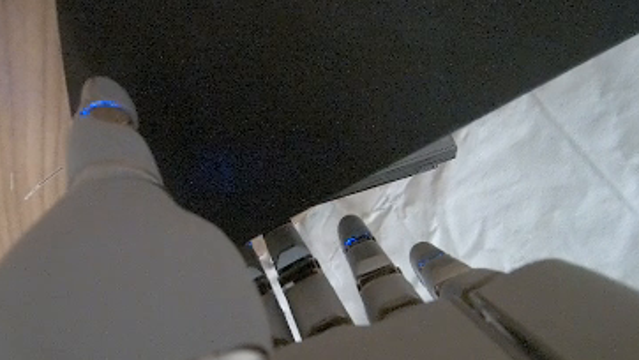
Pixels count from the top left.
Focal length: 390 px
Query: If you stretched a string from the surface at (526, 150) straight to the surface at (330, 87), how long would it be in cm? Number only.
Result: 42.1
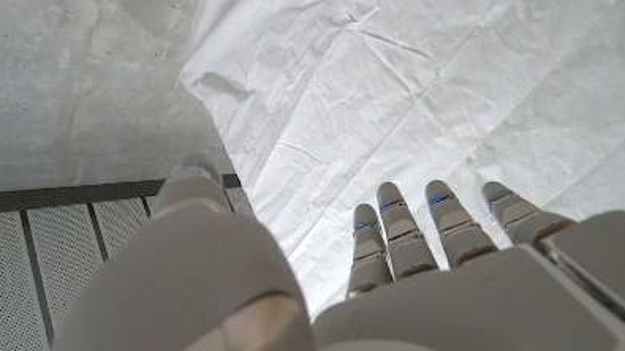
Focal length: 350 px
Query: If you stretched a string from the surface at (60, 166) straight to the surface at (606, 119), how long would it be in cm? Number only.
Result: 159.3
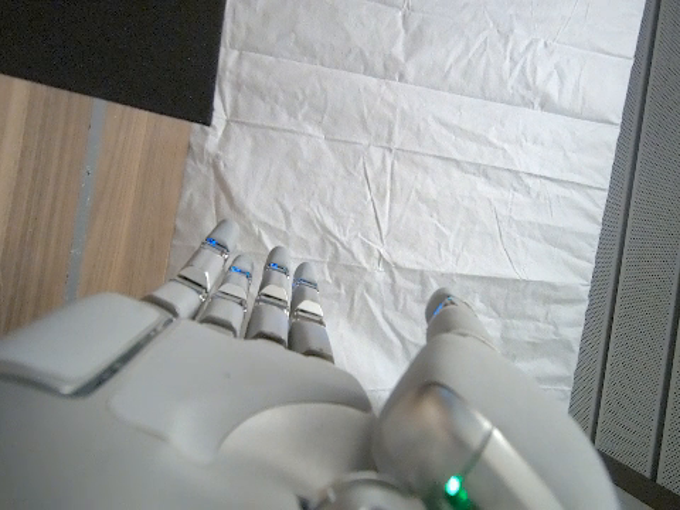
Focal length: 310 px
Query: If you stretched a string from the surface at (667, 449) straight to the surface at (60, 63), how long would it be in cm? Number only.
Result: 169.8
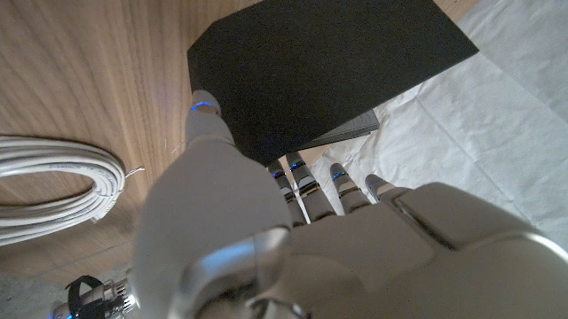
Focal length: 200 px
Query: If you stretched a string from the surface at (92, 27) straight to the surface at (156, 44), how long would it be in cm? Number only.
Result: 3.7
